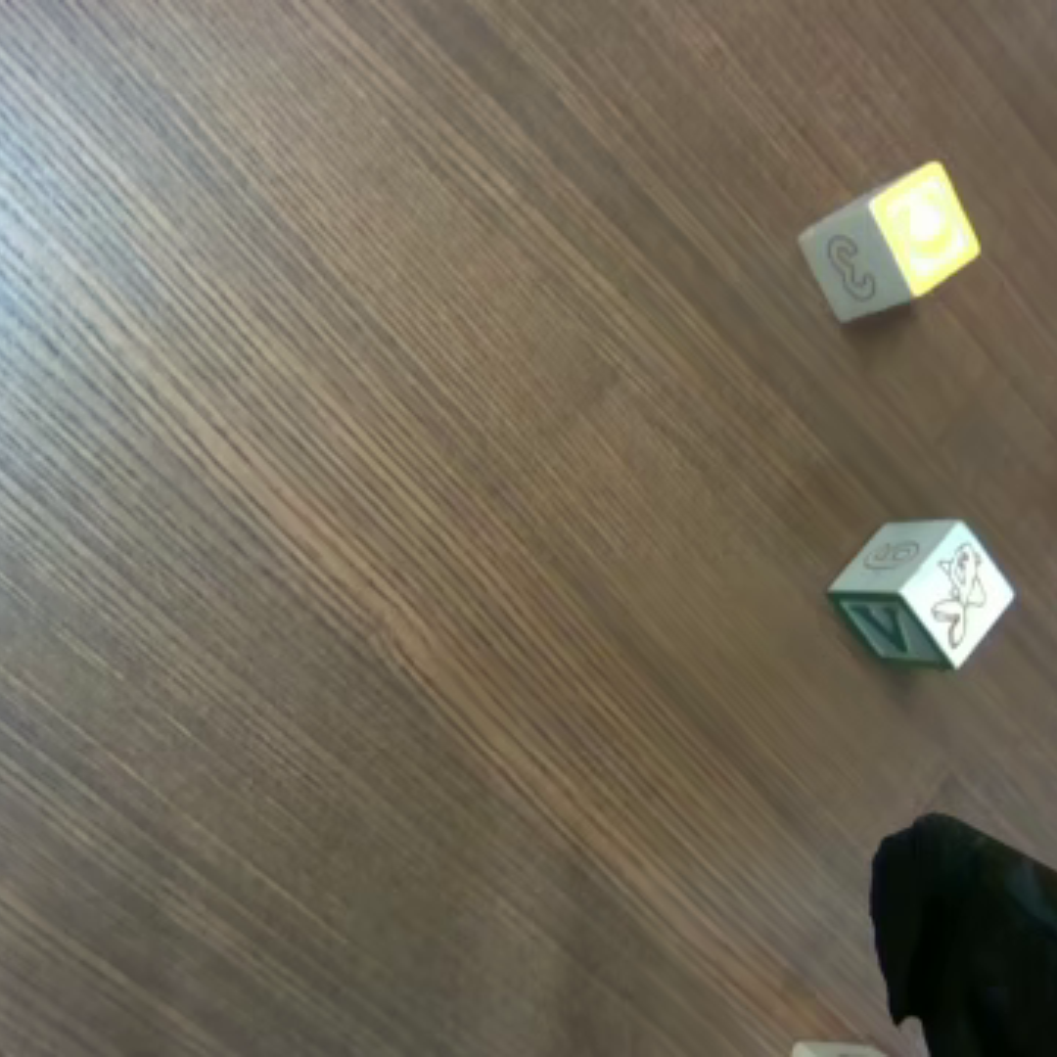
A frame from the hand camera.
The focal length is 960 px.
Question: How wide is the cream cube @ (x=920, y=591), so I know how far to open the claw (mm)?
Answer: My estimate is 42 mm.

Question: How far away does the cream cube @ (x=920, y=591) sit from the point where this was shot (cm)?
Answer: It's about 25.7 cm away.

